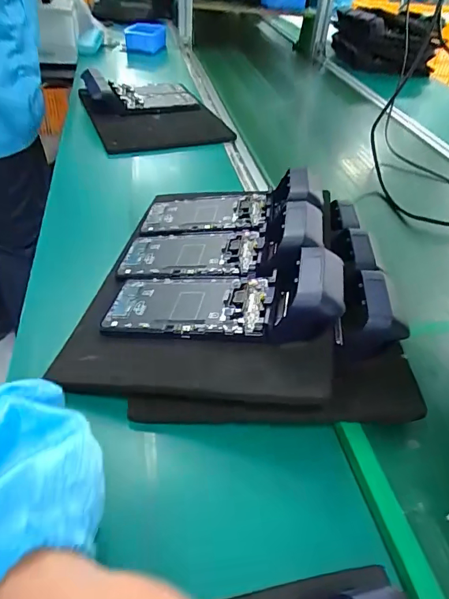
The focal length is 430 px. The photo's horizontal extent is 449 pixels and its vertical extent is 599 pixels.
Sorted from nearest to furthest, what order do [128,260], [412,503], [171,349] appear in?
[412,503]
[171,349]
[128,260]

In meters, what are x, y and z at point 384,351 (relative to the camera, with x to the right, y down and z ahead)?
(0.145, 0.047, 0.384)

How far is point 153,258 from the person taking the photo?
47.5 centimetres

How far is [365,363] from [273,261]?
0.415 ft

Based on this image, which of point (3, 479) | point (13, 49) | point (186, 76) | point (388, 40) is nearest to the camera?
point (3, 479)

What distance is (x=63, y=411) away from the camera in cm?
26.8

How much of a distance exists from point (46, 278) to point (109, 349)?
747 mm

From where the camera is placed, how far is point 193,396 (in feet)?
1.144

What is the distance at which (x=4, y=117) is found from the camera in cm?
77.5

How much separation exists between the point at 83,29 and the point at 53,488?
1.116 metres

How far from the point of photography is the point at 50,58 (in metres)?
1.096

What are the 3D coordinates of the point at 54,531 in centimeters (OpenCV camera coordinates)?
(-8.8, 12.0, 22.0)

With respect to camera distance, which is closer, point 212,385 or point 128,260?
point 212,385

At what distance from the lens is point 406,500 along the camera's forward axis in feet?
1.020

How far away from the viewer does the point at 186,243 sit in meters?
0.484

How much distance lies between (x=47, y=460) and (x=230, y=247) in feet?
0.937

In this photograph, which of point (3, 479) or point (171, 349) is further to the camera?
point (171, 349)

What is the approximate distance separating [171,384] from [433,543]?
0.218 meters

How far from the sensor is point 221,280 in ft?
1.399

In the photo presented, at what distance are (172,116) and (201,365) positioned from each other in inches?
26.45

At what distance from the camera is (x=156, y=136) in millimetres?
863

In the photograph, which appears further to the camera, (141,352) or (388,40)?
(388,40)

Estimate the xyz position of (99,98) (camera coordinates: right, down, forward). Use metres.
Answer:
(-0.241, -0.386, 0.819)
